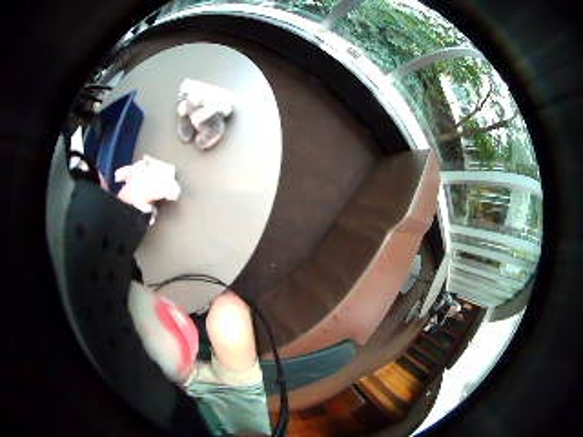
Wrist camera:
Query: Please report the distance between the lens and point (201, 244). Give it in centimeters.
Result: 27.0 cm
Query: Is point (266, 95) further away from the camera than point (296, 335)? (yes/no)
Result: No
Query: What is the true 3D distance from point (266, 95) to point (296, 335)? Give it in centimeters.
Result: 85.0 cm
